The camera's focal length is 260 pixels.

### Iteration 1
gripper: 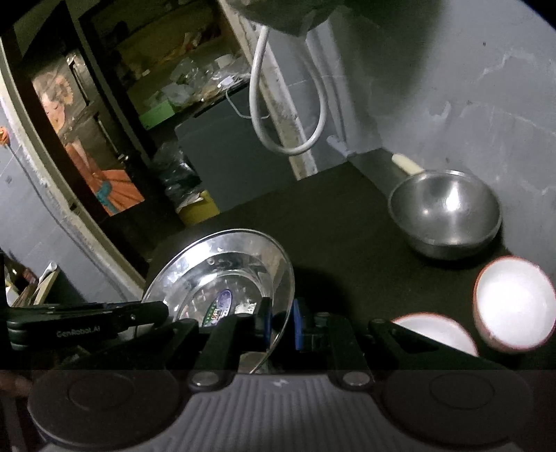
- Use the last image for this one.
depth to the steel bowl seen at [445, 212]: 245mm

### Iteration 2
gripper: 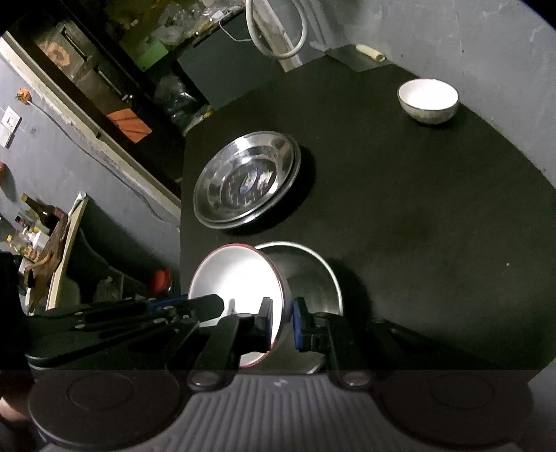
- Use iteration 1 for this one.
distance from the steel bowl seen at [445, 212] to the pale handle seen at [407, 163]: 128mm
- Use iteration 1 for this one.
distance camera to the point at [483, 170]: 205mm

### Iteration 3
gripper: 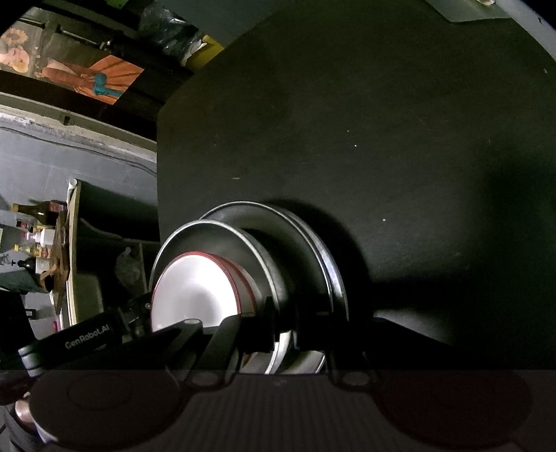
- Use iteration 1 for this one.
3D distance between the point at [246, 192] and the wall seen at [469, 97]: 1023mm
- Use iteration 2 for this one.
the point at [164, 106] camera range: 1477mm
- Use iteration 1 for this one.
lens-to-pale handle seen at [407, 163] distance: 342mm
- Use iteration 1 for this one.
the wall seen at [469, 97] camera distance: 174mm
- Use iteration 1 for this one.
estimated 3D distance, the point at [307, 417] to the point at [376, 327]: 49mm
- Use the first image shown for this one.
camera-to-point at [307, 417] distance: 42mm
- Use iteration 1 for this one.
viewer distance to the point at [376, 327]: 82mm
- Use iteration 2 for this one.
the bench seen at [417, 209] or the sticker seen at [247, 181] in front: the bench
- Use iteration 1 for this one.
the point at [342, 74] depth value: 432mm
